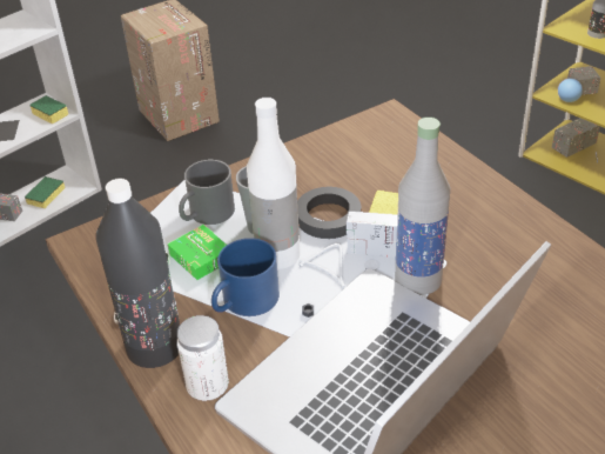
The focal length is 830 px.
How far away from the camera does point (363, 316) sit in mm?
1283

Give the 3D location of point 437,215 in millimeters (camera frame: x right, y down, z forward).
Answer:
(198, -16, 1227)

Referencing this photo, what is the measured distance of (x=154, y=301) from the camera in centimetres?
115.6

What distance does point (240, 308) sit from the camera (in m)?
1.300

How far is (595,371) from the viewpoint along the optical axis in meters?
1.205

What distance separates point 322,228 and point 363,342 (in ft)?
0.831

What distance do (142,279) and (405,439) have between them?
404 mm

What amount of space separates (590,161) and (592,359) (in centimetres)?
145.6

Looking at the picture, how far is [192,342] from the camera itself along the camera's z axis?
111.5 centimetres

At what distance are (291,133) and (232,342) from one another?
5.092 ft

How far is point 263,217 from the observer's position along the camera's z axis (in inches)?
51.81

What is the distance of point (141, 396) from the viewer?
119.9 centimetres

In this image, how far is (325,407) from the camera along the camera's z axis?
1157mm

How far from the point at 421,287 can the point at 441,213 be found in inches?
5.82

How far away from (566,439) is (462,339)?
10.89 inches

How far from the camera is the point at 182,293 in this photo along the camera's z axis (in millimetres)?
1353

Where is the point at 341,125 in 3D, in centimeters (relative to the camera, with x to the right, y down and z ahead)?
(7.9, -20.8, 169.8)

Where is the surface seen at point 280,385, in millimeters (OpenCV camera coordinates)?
(-32, 225, 1191)
